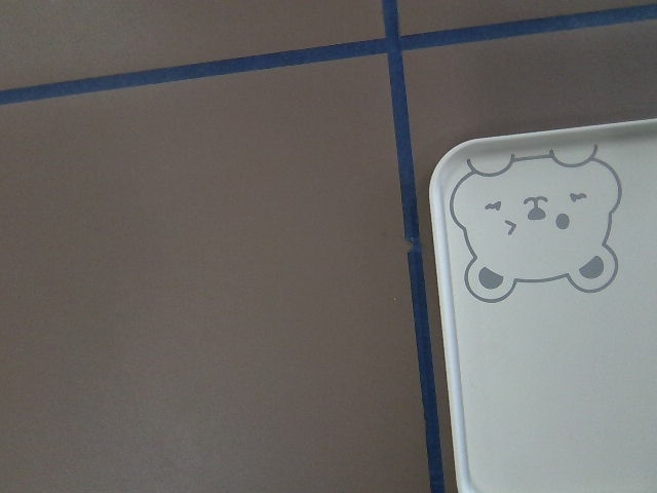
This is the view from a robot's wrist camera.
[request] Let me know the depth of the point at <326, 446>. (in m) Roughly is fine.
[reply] 0.35m
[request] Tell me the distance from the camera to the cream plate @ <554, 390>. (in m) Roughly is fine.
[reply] 0.33m
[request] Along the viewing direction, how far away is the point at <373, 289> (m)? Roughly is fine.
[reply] 0.34m
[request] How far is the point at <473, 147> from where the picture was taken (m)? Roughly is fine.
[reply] 0.32m
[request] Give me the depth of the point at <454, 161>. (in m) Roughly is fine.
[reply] 0.32m
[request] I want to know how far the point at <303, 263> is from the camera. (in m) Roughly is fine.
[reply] 0.34m
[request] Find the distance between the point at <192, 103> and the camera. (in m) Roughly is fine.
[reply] 0.33m
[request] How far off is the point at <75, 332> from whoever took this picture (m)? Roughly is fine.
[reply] 0.35m
